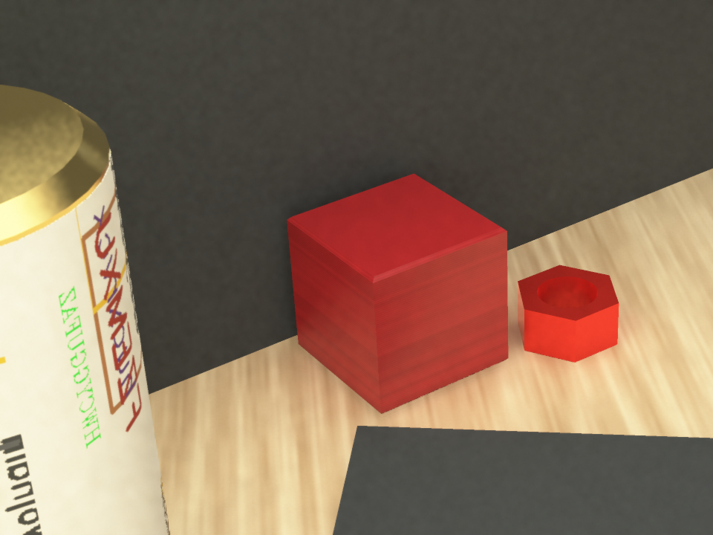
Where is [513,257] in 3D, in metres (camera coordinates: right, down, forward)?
(0.048, -0.003, 0.462)

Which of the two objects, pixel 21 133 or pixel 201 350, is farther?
pixel 201 350

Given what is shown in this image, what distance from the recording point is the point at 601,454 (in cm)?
37.2

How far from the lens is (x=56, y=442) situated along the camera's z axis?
264mm

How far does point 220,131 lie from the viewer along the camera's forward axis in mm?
389

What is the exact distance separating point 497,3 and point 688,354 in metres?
0.110

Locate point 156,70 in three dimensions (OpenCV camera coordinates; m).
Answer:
(-0.049, -0.048, 0.371)

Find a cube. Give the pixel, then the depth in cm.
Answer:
[399,290], 38.1 cm

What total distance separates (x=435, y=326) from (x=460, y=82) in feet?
0.250

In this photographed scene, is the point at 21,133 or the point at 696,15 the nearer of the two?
the point at 21,133

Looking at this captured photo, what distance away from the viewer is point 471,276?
39.3 cm

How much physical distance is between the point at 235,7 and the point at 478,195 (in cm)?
10.7

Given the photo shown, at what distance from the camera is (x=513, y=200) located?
0.458 metres

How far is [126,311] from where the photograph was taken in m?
0.276

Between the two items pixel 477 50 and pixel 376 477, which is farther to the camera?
pixel 477 50

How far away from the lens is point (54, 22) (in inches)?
13.83

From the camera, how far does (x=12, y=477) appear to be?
0.262 m

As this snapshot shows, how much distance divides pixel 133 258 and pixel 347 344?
6.0 cm
